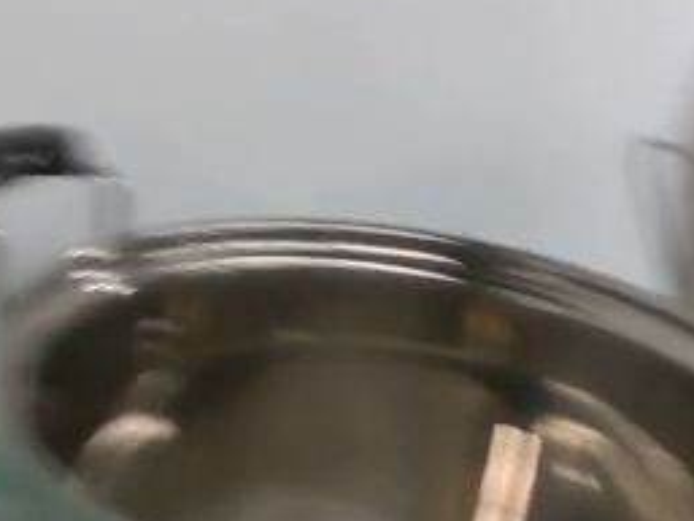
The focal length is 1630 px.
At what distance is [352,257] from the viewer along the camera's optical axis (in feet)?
1.778

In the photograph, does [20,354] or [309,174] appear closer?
[20,354]

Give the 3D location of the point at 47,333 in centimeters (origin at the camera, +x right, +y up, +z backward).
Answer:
(-8.8, -2.1, -47.3)

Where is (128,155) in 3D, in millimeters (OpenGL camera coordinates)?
(-85, 41, -633)

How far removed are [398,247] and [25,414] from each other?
0.533 feet

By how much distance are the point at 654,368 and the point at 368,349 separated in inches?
3.80

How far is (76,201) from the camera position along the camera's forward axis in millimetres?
632

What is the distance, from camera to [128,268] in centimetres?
51.0

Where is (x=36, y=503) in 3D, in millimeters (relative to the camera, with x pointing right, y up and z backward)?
(-75, -58, -386)

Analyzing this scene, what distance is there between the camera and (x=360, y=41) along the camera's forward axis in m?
0.667

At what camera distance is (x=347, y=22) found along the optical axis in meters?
0.660

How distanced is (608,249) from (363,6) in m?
0.200

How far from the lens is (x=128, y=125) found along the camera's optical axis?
62.8 centimetres

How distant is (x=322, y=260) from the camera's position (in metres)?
0.540

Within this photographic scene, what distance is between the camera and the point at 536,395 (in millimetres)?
538

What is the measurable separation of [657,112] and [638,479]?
0.293 m

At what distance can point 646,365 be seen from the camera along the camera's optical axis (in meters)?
0.510

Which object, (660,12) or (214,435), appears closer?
(214,435)

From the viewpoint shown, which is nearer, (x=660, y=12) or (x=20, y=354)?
(x=20, y=354)

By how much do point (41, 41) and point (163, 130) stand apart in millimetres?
63

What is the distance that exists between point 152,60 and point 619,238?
272 millimetres
